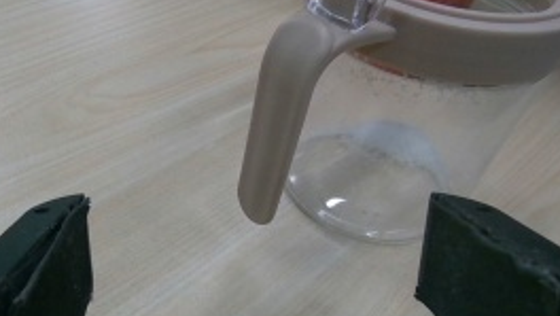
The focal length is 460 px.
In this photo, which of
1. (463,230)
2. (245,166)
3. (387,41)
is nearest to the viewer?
(463,230)

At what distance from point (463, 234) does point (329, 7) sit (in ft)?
0.219

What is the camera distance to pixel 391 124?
151mm

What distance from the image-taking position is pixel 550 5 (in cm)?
15.1

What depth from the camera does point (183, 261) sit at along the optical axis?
0.167m

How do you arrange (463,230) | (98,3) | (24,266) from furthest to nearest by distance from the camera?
1. (98,3)
2. (463,230)
3. (24,266)

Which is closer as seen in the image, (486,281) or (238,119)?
(486,281)

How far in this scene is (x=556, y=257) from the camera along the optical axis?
0.247 ft

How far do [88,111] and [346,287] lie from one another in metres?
0.148

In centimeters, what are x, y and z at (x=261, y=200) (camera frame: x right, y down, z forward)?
(-0.6, 1.4, 15.0)

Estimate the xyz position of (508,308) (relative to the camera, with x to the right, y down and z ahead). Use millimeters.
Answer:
(36, 24, 76)

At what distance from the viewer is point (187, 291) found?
15.9 centimetres

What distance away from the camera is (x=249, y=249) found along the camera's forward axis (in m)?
0.176

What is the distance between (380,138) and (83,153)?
128 mm

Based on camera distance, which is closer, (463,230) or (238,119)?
(463,230)

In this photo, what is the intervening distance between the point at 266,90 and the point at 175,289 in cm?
7.9

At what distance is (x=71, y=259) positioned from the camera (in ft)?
0.270

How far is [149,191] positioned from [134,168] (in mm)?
16

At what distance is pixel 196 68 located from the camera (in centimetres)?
26.3

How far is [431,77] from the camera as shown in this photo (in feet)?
0.440

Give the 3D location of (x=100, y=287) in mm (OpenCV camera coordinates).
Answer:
(-63, 46, 154)

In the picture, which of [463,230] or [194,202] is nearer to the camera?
[463,230]

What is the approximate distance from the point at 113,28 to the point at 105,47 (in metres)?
0.024
